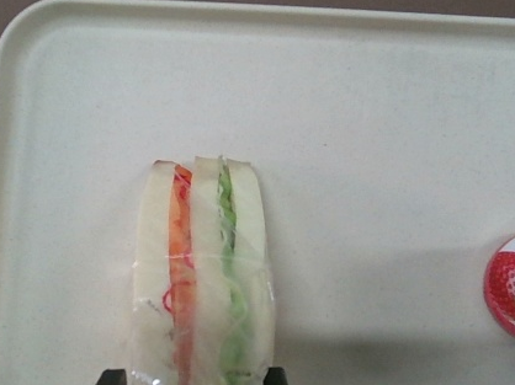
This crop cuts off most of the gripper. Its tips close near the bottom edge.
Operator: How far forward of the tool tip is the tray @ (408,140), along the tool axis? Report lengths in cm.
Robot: Around 6.7 centimeters
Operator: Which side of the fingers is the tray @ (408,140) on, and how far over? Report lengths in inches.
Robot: Right by 3.8 inches
